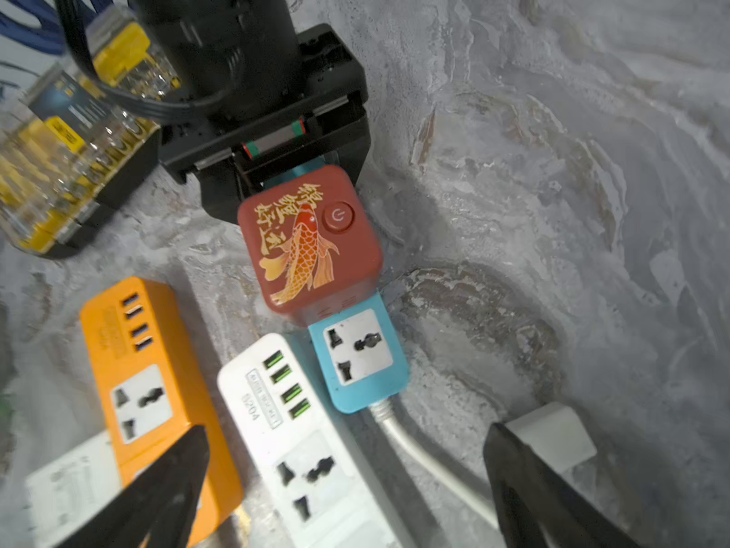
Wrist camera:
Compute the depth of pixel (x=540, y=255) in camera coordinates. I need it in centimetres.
Around 22.3 cm.
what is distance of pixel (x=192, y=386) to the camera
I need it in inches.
Around 7.8 in.
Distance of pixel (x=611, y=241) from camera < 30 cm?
Yes.
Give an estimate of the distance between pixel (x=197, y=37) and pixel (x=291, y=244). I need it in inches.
Around 3.2 in.
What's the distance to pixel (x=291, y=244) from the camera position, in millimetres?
Around 135 mm.
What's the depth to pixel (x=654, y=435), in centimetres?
Around 19.7 cm.
